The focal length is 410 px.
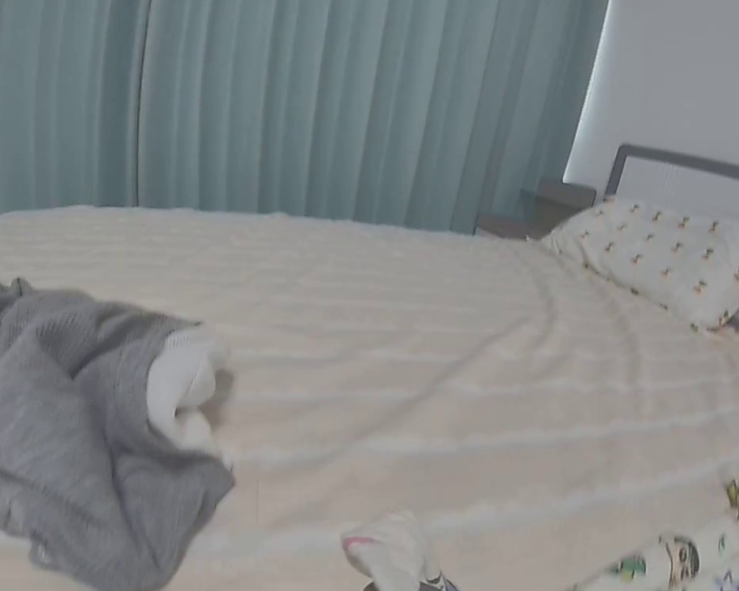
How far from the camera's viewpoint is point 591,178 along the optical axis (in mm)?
1546

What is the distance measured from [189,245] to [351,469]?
2.077ft

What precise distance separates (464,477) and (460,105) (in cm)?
152.2

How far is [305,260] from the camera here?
751mm

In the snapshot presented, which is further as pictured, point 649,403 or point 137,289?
point 137,289

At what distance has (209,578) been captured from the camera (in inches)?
6.90

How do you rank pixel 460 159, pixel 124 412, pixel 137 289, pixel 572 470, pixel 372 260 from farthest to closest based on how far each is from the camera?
pixel 460 159 > pixel 372 260 > pixel 137 289 > pixel 572 470 > pixel 124 412

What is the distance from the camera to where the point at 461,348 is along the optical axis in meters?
0.48

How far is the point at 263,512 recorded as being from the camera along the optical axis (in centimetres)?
22.4

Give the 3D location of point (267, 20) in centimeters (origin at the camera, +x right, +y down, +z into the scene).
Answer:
(-33.4, -89.9, 121.7)

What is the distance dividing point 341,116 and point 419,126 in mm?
288

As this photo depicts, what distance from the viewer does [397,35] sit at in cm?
134.6

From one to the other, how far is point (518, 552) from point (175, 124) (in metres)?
1.46

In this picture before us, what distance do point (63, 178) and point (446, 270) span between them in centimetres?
127.6

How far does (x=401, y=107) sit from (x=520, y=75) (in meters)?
0.57

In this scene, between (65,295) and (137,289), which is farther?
(137,289)

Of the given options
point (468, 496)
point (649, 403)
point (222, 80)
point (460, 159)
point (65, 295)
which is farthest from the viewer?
point (460, 159)

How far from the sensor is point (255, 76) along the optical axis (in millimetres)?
1275

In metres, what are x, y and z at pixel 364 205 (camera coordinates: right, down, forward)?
(-0.020, -0.339, 1.543)

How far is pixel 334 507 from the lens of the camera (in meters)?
0.23

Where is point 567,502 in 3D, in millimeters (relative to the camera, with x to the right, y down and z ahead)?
(146, 149, 254)

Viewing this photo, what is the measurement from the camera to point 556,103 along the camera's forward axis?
5.361ft

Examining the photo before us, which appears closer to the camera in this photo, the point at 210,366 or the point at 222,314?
the point at 210,366
